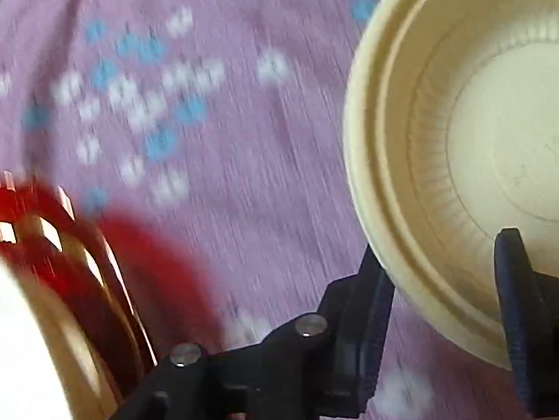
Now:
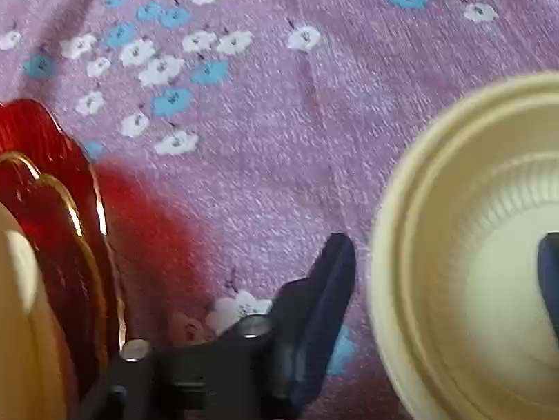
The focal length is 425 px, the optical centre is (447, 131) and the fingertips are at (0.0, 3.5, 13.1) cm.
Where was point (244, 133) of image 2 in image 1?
[228, 174]
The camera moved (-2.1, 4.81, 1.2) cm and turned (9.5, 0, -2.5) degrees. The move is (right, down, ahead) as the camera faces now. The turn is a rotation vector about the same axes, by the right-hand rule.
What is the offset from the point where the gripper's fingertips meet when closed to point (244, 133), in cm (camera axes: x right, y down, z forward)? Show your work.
In image 1: (228, 174)
Lens distortion: large, but it has little effect on this depth
With the camera's turn undone = (228, 174) rotated by (-9.5, 0, 2.5) degrees = (218, 237)
Disparity in y = 237 - 133 = 104 px
Pixels from centre = 237 - 131 = 106 px
Depth = (focal length × move down - pixels from centre × move ahead) / disparity = (425 × 4.81 - 106 × 1.2) / 104 = (2044.25 - 127.2) / 104 = 1917.05 / 104 = 18.4 cm
Right of the camera ≈ -9.5 cm
Down from the camera ≈ 0.1 cm
From the fingertips = (right, down, depth) - fingertips = (-9.5, 0.1, 18.4) - (0.0, 3.5, 13.1) = (-9.5, -3.4, 5.3) cm
Would closing now pinch that exact spot? no
